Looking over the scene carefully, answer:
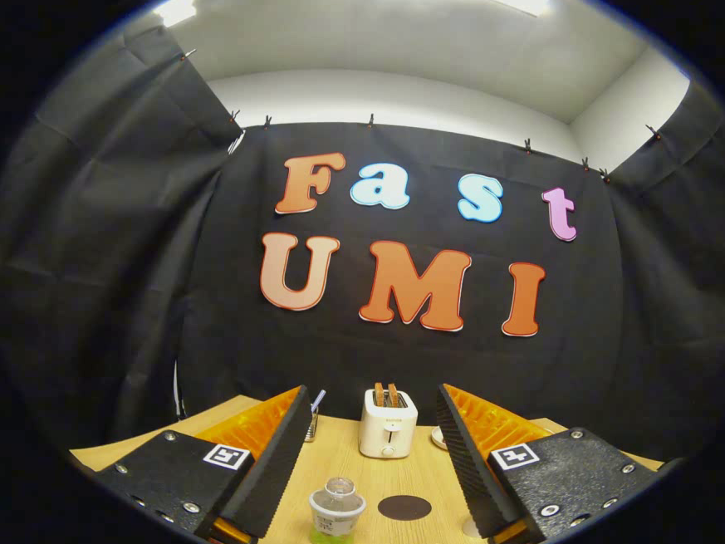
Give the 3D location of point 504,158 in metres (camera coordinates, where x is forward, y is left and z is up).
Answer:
(1.082, -0.678, 0.638)

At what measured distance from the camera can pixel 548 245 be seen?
0.919 metres

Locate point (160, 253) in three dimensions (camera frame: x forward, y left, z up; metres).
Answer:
(0.795, 0.741, 0.078)

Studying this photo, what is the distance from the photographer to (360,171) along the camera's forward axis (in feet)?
3.489

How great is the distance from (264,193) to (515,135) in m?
1.915

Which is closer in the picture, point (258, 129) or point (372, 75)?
point (258, 129)

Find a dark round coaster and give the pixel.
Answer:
(405, 507)

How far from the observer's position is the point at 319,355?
2.773 ft

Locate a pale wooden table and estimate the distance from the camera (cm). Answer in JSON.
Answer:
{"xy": [346, 463], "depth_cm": 43.6}

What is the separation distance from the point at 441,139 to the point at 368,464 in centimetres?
143.6

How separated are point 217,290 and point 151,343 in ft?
1.155

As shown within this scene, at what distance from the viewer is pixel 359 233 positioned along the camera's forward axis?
95.6 centimetres

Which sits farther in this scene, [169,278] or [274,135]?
[274,135]

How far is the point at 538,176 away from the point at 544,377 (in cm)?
103.6

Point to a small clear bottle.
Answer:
(336, 514)

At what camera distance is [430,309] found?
2.792ft

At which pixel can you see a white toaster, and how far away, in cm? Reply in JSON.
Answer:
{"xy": [388, 424], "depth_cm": 47.7}

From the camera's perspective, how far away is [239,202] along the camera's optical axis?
1016 millimetres

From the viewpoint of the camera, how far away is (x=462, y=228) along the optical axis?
0.940m

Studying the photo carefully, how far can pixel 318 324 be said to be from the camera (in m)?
0.873

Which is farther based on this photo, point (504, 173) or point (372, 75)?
point (372, 75)
